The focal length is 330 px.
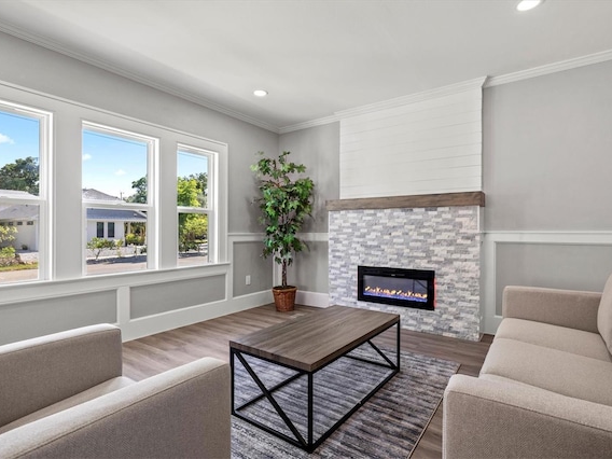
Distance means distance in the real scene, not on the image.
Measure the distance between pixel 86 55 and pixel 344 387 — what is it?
11.5ft

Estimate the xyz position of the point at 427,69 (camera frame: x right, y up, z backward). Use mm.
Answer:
(1170, 1541, -3131)

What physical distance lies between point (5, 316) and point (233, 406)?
195cm

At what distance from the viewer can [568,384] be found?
138cm

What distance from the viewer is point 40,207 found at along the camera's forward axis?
2.77 m

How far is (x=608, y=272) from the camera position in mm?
2849

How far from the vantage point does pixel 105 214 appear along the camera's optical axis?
325 cm

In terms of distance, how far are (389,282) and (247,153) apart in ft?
8.46

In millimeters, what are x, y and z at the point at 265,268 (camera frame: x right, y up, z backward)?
(-599, -587, -4890)

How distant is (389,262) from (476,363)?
141 centimetres

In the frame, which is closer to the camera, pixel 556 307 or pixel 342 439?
pixel 342 439

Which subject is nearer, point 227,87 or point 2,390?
point 2,390

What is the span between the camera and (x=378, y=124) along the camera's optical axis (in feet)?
13.1

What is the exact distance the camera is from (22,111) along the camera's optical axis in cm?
267

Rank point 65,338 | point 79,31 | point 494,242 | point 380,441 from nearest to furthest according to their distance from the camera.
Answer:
point 65,338
point 380,441
point 79,31
point 494,242

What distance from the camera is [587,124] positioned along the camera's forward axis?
292cm

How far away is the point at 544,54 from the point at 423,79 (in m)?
1.02

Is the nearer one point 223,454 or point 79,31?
point 223,454

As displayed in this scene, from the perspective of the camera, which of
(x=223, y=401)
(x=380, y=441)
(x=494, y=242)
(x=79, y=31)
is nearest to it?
(x=223, y=401)

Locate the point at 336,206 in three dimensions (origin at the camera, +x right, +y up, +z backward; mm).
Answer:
(403, 300, -4244)

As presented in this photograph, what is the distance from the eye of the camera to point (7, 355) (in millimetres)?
1246

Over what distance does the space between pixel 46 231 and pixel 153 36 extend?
184 centimetres

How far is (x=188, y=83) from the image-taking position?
349cm
